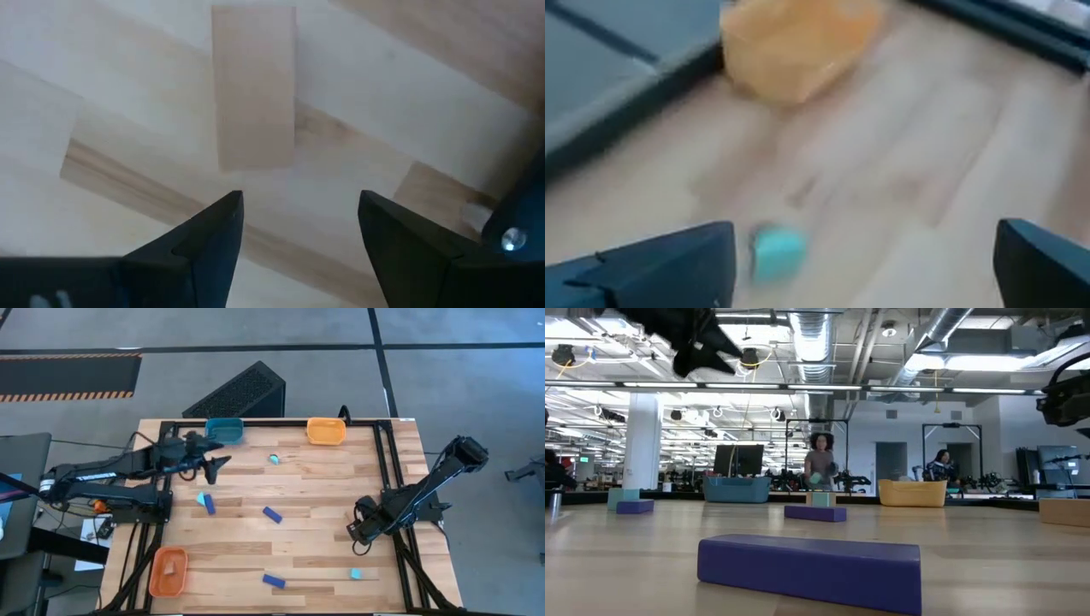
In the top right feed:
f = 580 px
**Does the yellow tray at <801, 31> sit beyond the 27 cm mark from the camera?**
yes

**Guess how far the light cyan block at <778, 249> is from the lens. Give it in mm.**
Its depth is about 384 mm.

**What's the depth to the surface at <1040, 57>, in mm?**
Depth: 678 mm.

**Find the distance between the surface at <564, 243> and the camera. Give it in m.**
The surface at <564, 243> sits about 0.392 m away.

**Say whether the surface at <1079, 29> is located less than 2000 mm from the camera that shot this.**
yes

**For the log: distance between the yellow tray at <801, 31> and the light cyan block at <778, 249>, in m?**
Estimated: 0.299 m.

